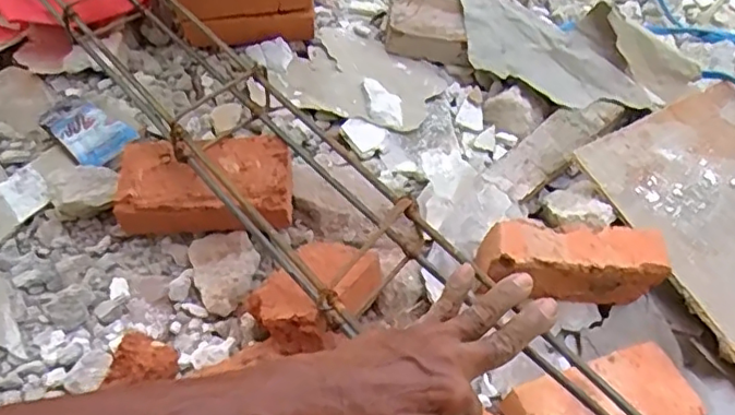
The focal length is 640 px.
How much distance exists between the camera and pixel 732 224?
63.8cm

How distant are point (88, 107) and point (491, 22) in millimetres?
478

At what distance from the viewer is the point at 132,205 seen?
59.2 cm

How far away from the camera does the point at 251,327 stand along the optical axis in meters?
0.574

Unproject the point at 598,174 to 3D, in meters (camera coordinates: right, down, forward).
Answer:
(0.230, -0.033, 0.640)

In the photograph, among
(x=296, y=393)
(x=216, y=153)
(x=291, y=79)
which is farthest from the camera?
(x=291, y=79)

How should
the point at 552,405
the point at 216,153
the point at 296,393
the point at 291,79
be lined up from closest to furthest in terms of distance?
the point at 296,393 < the point at 552,405 < the point at 216,153 < the point at 291,79

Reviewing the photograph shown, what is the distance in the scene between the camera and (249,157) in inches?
23.92

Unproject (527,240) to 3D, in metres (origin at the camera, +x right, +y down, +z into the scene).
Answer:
(0.139, 0.029, 0.558)

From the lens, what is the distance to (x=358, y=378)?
0.395 meters

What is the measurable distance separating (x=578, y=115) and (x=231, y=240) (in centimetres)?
41.5

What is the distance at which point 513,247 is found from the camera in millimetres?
554

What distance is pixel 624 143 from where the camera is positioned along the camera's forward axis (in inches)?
26.17

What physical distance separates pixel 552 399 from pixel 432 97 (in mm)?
380

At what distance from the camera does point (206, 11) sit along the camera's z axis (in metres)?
0.729

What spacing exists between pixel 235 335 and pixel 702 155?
0.514 metres

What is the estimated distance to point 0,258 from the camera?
0.621m

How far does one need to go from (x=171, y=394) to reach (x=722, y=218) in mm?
551

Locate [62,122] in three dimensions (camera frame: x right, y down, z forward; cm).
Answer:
(-32.2, -8.9, 67.8)

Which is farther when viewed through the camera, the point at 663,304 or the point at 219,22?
the point at 219,22

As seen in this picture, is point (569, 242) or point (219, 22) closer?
point (569, 242)

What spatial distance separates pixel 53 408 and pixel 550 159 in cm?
53.3
